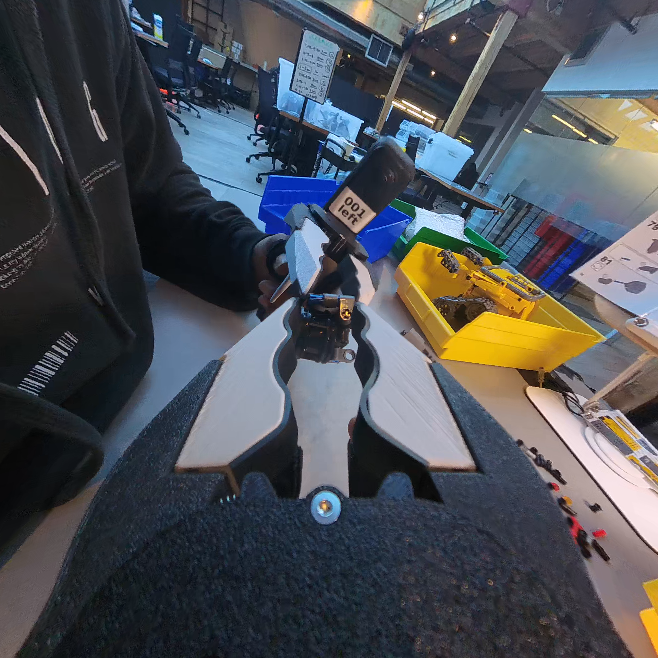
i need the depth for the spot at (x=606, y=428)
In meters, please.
roughly 0.417 m

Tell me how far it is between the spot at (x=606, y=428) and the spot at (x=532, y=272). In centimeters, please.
roughly 520.2 cm

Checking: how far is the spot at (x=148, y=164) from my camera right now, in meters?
roughly 0.290 m

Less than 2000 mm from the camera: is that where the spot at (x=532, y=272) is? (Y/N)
N

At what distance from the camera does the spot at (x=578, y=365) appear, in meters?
roughly 2.377 m

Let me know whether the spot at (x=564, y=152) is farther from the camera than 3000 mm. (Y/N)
Y

